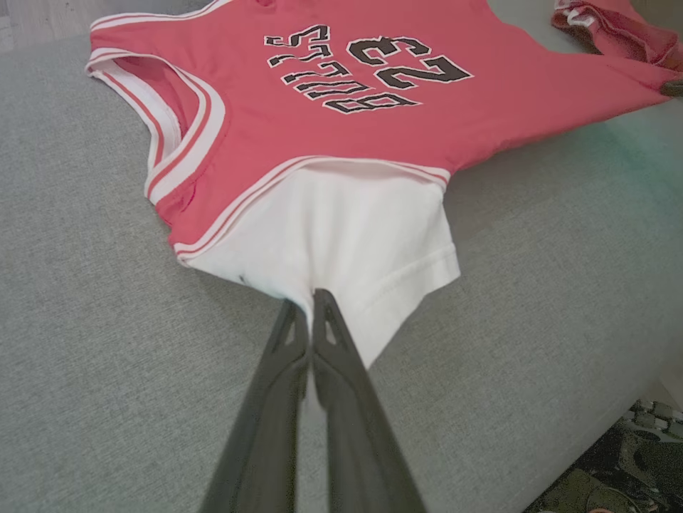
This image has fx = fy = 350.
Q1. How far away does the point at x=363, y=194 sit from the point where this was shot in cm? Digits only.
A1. 15.7

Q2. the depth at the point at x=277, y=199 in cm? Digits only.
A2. 15.3

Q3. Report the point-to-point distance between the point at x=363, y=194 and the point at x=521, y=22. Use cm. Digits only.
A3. 44.2

